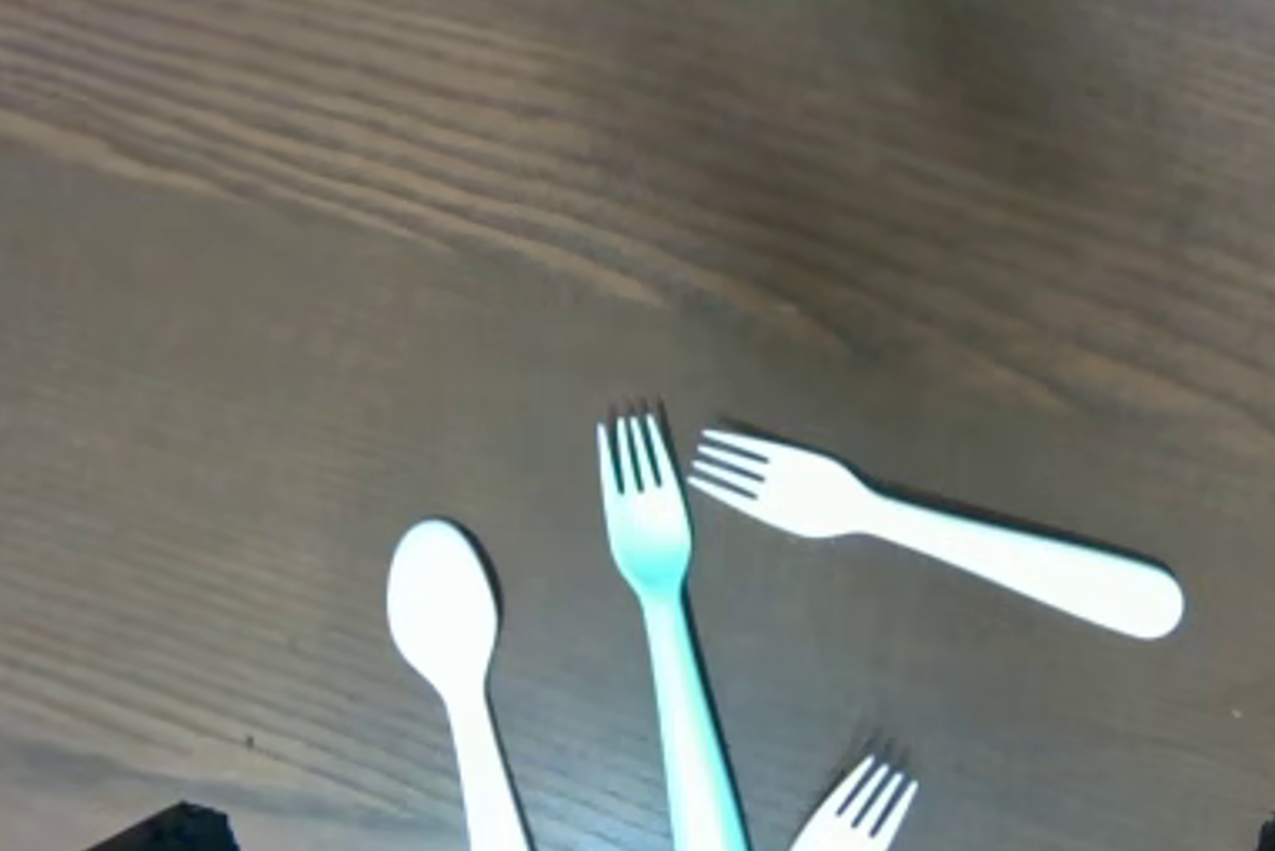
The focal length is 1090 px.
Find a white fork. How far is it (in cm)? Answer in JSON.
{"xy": [789, 485], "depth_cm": 35.0}
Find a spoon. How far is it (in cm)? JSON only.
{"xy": [442, 602], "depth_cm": 34.8}
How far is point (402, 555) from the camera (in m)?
0.35
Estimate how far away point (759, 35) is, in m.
0.37
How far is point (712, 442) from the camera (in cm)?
35.3
